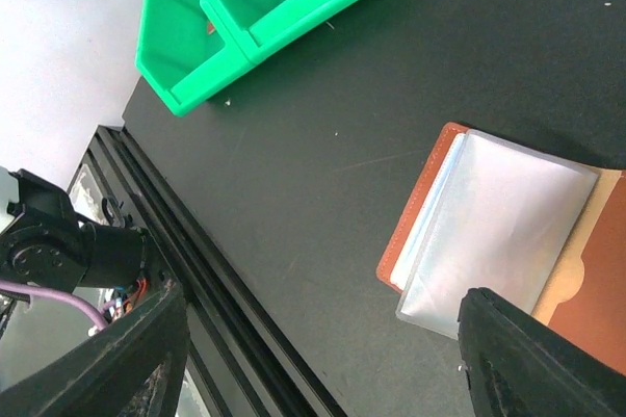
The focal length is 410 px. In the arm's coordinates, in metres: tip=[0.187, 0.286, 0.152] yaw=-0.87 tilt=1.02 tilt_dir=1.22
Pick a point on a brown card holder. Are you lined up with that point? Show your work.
Brown card holder: at (592, 303)
Going straight down, the gripper lands at: (508, 320)
Error right in the picture ~ 0.040 m
Error up in the picture ~ 0.006 m
Picture right, in the arm's axes = (cos(yaw), sin(yaw)) = (cos(-0.87), sin(-0.87)) = (0.645, -0.764)
Picture up, in the arm's axes = (-sin(yaw), cos(yaw)) = (0.764, 0.645)
Move = error right * picture right + error up * picture up = 0.040 * (0.645, -0.764) + 0.006 * (0.764, 0.645) = (0.030, -0.027) m
Goal = tip + move = (0.187, 0.286) + (0.030, -0.027) = (0.217, 0.259) m
Distance to move = sqrt(0.030**2 + (-0.027)**2) = 0.040 m
Lined up (within 0.02 m)? 0.040 >= 0.02, so no
